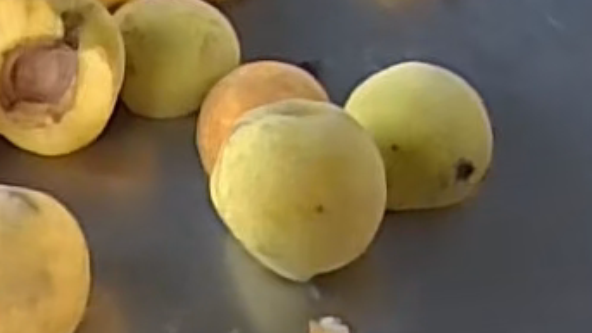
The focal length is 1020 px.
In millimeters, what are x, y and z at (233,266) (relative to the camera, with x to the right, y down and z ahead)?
(-25, 41, 416)

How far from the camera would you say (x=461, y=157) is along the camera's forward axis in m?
0.41

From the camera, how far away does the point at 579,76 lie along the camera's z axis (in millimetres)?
457

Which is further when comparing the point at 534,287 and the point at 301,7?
the point at 301,7

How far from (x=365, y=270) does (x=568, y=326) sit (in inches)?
3.22

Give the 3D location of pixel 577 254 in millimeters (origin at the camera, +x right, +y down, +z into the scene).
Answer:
(114, 36, 413)

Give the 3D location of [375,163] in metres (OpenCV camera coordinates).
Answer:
(0.029, -0.001, 0.376)

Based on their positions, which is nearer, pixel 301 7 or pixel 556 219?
pixel 556 219

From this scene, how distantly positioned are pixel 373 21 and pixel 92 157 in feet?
0.49

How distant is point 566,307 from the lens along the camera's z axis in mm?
402

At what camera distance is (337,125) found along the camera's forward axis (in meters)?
0.37

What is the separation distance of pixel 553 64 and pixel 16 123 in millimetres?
240

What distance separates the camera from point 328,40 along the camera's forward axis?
483 millimetres

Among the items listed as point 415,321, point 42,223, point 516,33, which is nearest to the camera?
point 42,223

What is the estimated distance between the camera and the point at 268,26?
489 millimetres

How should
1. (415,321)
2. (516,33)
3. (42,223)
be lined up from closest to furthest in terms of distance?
(42,223)
(415,321)
(516,33)

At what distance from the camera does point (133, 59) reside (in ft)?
1.48

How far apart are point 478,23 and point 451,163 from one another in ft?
0.33

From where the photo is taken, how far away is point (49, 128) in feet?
1.44

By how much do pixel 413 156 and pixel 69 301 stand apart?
144mm

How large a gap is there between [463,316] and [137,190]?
5.92 inches

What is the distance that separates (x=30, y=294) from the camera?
13.86 inches

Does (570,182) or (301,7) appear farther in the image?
(301,7)
